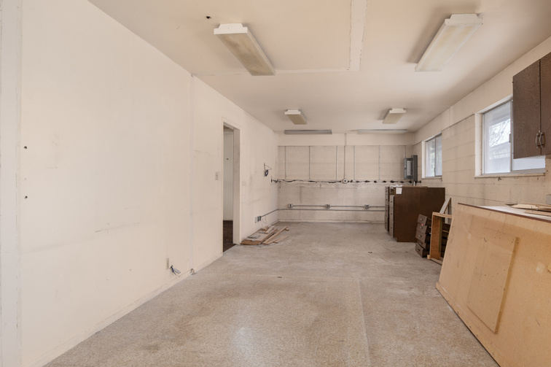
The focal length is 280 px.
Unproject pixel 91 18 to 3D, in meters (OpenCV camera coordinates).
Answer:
(-1.40, -1.28, 2.35)

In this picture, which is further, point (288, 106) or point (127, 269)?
point (288, 106)

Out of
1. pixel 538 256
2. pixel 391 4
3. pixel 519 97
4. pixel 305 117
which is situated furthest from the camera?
pixel 305 117

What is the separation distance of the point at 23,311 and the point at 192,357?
1044mm

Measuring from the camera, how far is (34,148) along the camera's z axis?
1.95 metres

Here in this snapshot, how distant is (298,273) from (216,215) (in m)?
1.61

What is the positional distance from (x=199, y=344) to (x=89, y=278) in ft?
3.26

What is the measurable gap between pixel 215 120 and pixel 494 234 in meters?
3.77

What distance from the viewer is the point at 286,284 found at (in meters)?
3.22

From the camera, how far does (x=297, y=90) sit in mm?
4241

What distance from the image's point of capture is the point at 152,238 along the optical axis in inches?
119

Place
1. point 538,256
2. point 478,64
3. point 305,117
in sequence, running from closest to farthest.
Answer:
point 538,256 → point 478,64 → point 305,117

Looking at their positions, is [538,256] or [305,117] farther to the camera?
[305,117]

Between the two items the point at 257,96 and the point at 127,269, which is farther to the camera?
the point at 257,96

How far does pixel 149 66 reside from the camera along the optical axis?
2.98 metres

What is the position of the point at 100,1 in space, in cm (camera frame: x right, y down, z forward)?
(-131, -139, 231)

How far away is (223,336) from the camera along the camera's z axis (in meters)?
2.19

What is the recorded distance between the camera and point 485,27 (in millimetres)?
2303

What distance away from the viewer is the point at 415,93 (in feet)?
13.8

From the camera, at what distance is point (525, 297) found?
1540mm

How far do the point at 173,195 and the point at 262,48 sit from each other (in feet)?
6.24

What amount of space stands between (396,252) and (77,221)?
430 centimetres

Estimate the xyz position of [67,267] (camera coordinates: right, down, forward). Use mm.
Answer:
(-1439, 591, 2137)
